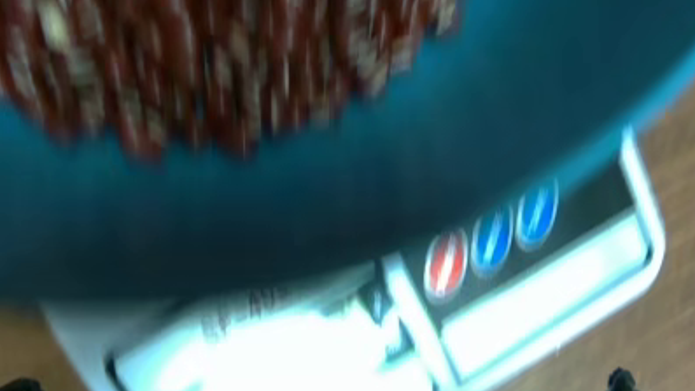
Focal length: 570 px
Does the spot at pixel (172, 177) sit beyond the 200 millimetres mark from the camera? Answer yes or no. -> no
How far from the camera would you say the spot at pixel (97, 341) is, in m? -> The spot at pixel (97, 341) lies at roughly 0.130 metres from the camera.
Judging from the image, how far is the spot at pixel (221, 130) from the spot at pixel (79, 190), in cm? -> The distance of the spot at pixel (221, 130) from the spot at pixel (79, 190) is about 2.9 centimetres.
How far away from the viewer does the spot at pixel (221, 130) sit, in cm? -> Measured from the camera, the spot at pixel (221, 130) is 10.8 centimetres away.
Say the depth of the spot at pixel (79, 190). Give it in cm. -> The range from the camera to the spot at pixel (79, 190) is 9.0 centimetres.
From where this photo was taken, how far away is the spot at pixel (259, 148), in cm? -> From the lens, the spot at pixel (259, 148) is about 11.0 centimetres away.
